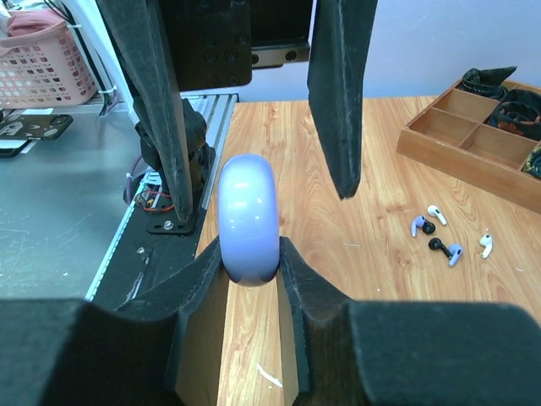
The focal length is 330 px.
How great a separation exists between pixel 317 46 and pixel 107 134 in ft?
2.128

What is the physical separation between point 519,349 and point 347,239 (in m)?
0.426

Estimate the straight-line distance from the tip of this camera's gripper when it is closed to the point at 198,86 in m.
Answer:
0.084

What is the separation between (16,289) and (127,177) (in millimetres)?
225

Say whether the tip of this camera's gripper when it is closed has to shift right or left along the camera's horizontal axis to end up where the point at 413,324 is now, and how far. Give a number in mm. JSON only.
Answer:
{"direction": "right", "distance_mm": 21}

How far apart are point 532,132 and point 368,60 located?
319 millimetres

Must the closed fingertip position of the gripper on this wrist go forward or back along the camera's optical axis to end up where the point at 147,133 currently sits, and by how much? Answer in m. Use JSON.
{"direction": "forward", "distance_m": 0.235}

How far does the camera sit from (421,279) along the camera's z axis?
0.398 meters

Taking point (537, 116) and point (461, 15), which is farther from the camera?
point (461, 15)

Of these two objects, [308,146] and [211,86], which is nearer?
[211,86]

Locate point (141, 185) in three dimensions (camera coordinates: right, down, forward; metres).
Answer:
(-0.214, -0.026, 0.556)

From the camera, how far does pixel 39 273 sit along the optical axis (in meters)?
0.445

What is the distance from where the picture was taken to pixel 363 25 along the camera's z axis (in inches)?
4.52

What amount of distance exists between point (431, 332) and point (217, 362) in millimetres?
93

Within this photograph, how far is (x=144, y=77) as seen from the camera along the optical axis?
109mm

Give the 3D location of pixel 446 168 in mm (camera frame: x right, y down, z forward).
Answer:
(283, -51, 516)

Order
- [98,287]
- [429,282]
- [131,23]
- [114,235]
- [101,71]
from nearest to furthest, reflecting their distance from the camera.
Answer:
1. [131,23]
2. [429,282]
3. [98,287]
4. [114,235]
5. [101,71]

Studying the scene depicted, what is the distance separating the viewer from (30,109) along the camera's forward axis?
76.2cm

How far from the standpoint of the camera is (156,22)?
0.108 m

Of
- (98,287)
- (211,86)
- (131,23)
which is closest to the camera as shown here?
(131,23)

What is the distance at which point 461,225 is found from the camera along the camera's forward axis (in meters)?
0.448

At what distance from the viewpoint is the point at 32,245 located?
1.578ft

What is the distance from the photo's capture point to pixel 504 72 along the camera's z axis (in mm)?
556

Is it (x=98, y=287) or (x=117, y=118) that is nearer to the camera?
(x=98, y=287)

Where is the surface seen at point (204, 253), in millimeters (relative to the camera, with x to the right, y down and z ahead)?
(-23, 19, 120)

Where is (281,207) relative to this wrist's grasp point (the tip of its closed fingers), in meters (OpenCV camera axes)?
(0.026, -0.009, 0.351)

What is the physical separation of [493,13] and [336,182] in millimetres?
688
